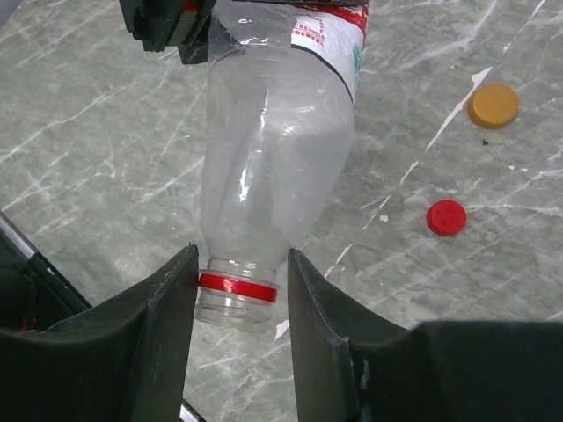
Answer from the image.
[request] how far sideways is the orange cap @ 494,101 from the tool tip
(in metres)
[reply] Right by 0.221 metres.
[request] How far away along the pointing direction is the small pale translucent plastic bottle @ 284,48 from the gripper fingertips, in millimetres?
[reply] 55 millimetres.
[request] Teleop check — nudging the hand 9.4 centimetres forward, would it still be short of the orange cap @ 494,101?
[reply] Yes.
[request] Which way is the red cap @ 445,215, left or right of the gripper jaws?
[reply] Right.
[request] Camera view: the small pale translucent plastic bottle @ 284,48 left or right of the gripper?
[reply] Right.
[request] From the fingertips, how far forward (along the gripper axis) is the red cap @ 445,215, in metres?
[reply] 0.132 metres.
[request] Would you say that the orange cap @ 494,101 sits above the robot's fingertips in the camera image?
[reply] Yes.
